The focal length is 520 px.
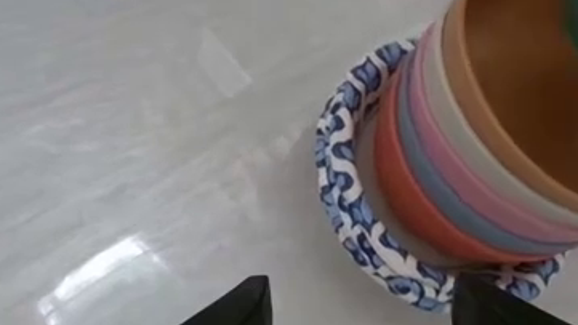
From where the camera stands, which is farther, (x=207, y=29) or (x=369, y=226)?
(x=207, y=29)

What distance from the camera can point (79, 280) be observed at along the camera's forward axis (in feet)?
0.768

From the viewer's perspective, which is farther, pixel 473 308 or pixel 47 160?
pixel 47 160

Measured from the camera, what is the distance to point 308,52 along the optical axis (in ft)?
1.047

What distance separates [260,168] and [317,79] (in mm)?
70

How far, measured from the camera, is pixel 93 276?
0.236m

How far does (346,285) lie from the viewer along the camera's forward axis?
265 mm

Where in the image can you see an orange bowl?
[549,109]

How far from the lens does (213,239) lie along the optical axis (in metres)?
0.257

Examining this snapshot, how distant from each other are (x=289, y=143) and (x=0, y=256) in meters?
0.150

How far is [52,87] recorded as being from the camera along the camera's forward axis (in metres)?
0.268

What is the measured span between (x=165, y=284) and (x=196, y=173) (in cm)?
5.9

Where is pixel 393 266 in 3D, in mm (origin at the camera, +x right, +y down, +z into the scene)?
(46, 46, 222)

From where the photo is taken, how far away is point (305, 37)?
32.3 centimetres

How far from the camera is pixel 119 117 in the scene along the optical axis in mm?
271

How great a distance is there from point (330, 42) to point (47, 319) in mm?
219

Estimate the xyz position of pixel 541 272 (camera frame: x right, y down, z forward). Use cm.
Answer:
(12.3, 5.4, 24.2)

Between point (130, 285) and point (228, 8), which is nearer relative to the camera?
point (130, 285)
